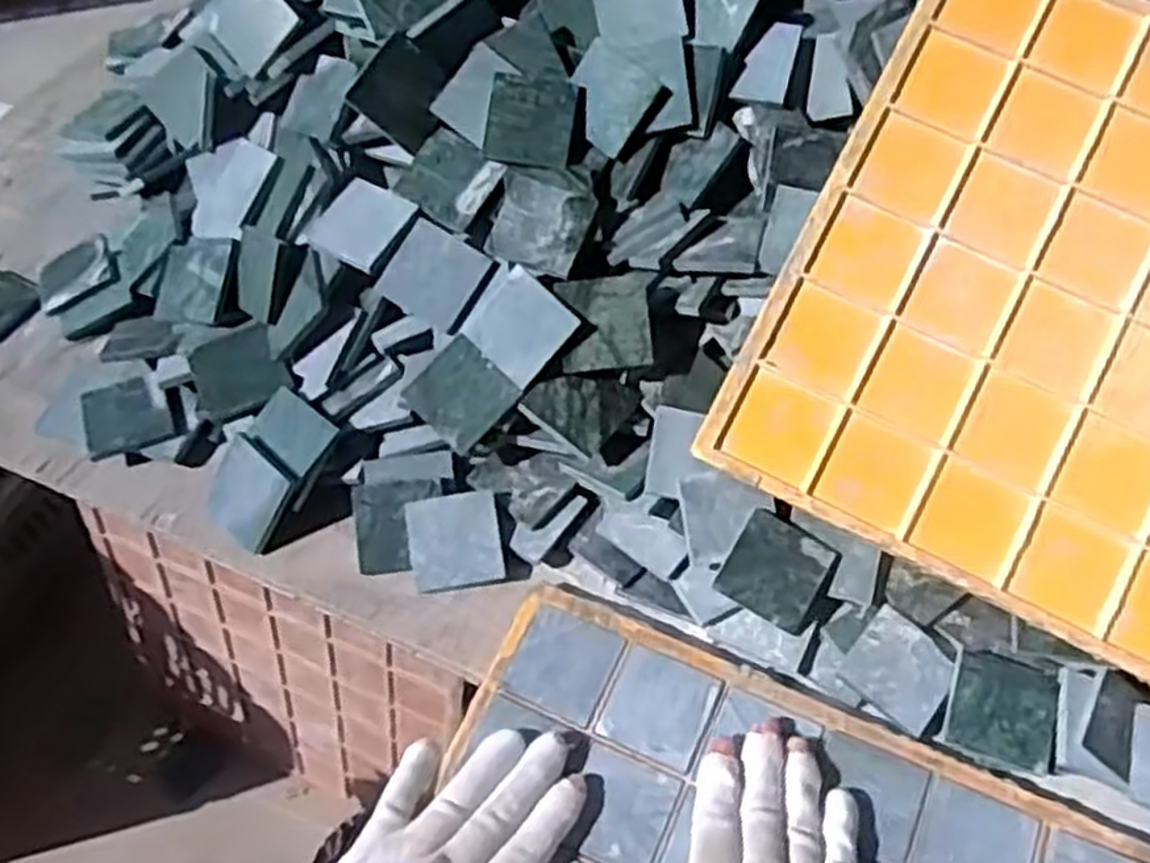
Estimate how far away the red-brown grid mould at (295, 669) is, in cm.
85.1
